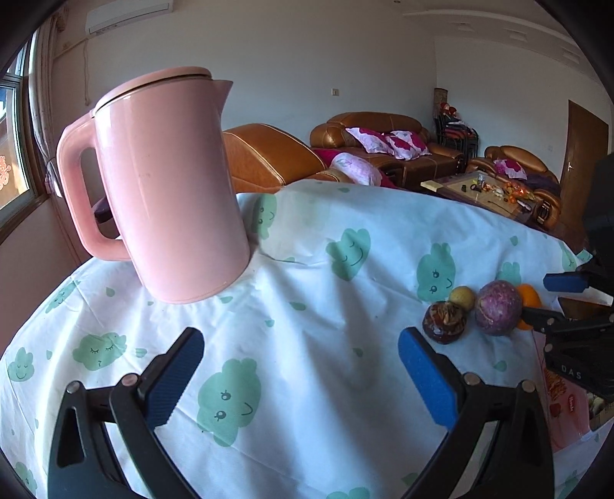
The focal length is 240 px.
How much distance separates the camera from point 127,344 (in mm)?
170

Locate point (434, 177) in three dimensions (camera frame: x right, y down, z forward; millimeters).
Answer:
(1550, -982, 2254)

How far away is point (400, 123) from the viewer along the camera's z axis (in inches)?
99.72

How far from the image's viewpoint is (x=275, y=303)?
0.653ft

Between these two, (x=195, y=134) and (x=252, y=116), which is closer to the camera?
(x=195, y=134)

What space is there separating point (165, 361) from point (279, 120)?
2476 mm

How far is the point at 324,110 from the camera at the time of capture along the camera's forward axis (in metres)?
2.236

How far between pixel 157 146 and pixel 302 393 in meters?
0.206

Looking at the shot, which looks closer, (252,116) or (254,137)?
(254,137)

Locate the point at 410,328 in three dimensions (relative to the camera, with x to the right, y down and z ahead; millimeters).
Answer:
(53, 32, 100)

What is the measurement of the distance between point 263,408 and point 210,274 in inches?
5.36

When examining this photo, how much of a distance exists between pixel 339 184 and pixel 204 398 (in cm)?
26.1

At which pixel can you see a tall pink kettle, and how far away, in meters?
[168, 184], 0.161 meters

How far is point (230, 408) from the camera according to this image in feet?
0.423

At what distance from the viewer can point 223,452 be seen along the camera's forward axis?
0.104 m

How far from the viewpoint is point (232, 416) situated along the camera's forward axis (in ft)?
0.408

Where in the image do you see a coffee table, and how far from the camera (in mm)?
[489,196], 1249 mm

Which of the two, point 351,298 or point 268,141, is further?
point 268,141

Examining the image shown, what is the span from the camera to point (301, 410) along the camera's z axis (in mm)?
127
